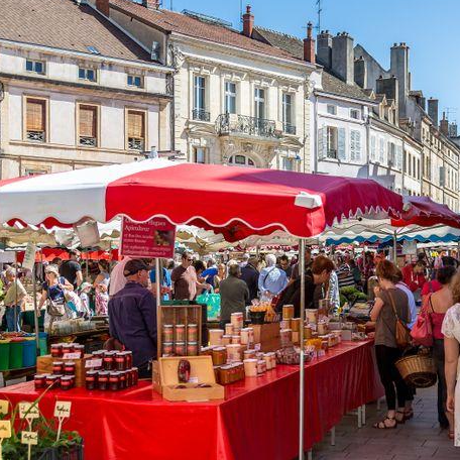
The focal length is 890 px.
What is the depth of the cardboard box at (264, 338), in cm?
719.5
